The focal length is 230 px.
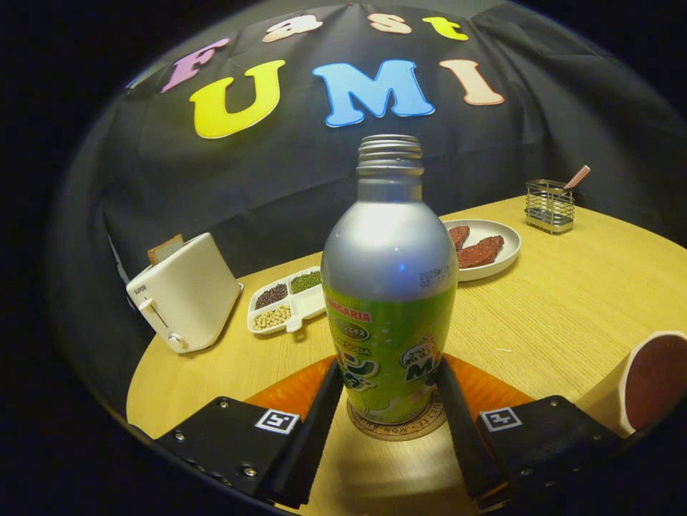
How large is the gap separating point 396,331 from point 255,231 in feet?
1.94

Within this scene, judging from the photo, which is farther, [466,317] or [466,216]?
[466,216]

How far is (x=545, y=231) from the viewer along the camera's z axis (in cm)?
31.9

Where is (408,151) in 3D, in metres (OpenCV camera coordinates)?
(0.024, -0.050, 0.083)

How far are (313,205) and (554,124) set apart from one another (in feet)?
3.04

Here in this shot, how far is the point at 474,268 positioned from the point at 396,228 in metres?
0.22

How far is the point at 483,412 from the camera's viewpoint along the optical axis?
58 millimetres

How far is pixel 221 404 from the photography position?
0.07 meters

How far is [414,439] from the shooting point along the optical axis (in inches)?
4.36

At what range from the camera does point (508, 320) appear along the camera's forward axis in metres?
0.19

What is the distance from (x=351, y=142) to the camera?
0.56 meters

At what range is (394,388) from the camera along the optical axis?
0.10 metres

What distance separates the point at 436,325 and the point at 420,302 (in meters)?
0.02

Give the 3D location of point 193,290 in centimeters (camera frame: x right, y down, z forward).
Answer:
(-23.5, 5.2, 30.5)

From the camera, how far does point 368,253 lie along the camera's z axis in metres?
0.08

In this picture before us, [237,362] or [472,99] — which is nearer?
[237,362]

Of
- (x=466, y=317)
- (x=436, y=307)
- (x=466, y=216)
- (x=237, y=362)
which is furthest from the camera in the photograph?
(x=466, y=216)
